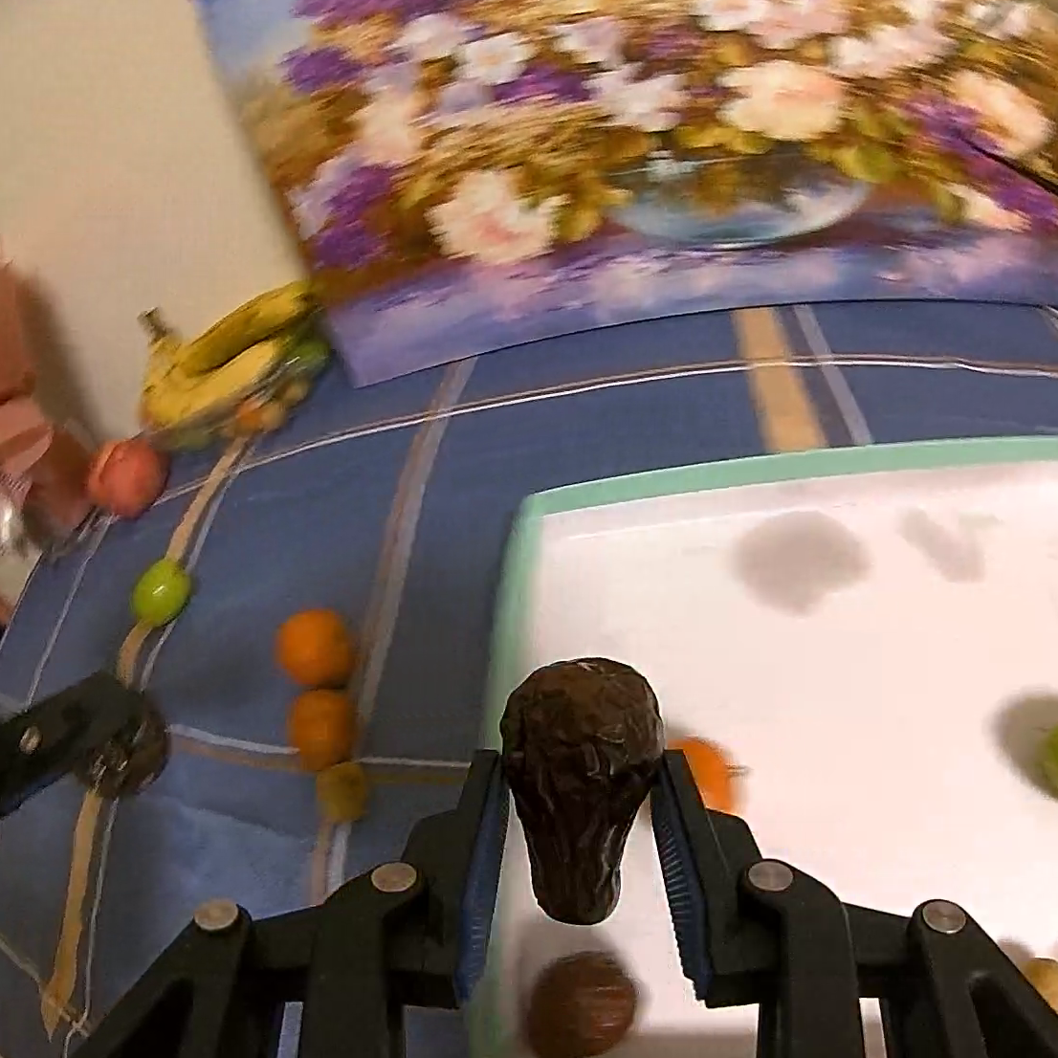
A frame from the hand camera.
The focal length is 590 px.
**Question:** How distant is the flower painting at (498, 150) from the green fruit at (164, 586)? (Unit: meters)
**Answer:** roughly 0.361 m

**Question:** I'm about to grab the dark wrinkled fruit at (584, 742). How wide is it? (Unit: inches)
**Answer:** roughly 1.0 in

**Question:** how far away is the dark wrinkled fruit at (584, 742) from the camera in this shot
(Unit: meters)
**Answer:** roughly 0.104 m

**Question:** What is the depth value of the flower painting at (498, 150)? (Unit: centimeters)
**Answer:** roughly 28.1 cm

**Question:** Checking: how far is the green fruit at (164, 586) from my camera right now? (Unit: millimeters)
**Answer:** roughly 329 mm

